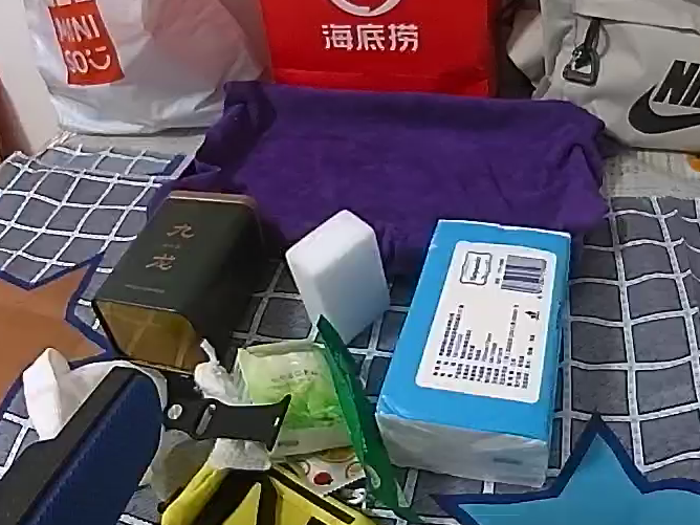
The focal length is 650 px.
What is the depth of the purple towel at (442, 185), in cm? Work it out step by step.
Physical span ≈ 34.8 cm
Opposite edges: (188, 169), (601, 195)
Span in the image = √((601 − 188)² + (195 − 169)²) = 414 px
Distance = focal length × physical span / span in the image = 650 × 34.8 / 414 = 54.6 cm
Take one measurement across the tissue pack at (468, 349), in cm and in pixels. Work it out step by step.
Physical span ≈ 8.8 cm
Opposite edges: (397, 340), (558, 361)
Span in the image = √((558 − 397)² + (361 − 340)²) = 162 px
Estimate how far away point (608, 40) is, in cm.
56.2
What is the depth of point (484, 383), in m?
0.322
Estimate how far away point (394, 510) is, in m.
0.301
